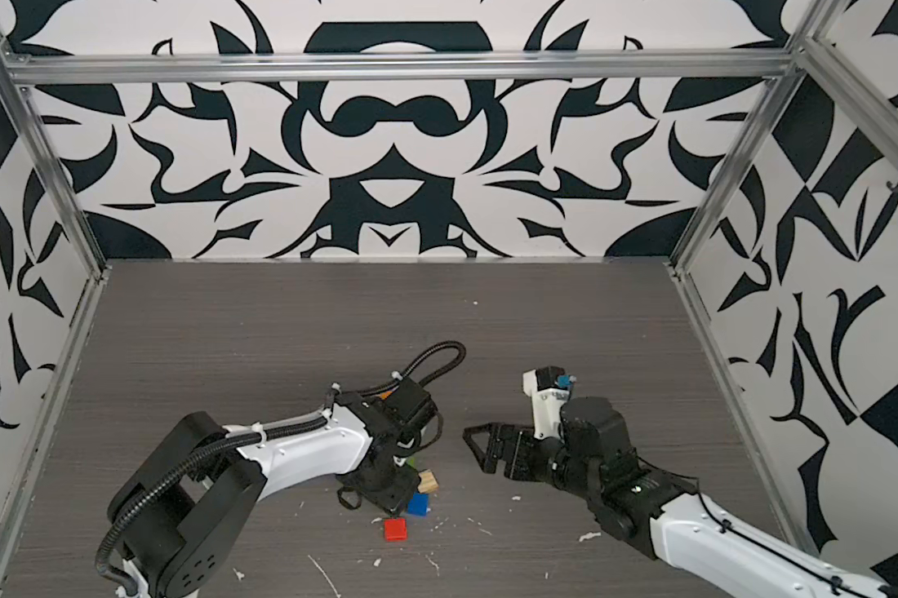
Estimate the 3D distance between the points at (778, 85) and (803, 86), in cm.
3.6
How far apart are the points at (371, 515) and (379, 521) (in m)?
0.016
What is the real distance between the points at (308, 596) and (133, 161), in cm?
78.7
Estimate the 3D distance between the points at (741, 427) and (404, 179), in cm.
72.2
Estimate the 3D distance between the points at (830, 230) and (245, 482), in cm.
90.7
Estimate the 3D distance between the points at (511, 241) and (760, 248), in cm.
42.6
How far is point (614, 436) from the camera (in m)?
0.656
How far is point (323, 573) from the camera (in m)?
0.855
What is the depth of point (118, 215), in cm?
119.0
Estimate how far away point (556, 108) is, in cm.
103.6
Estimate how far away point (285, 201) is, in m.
1.171
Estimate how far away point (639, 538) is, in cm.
62.1
